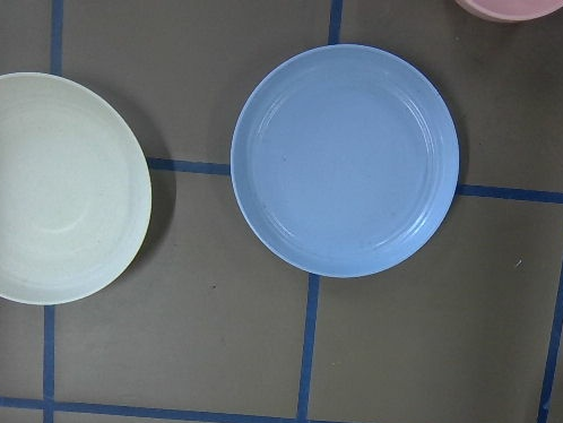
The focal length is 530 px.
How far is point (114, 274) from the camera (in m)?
0.473
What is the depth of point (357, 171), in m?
0.482
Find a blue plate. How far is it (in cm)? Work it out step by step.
Pixel: (345, 152)
Edge pixels: (263, 242), (425, 79)
Span in pixels = sqrt((425 - 263)^2 + (242 - 79)^2) = 230 px
Actual span: about 20.1 cm
Distance from the camera = focal length * actual span / span in pixels = 530 * 20.1 / 230 = 46.3 cm
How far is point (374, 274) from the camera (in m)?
0.501
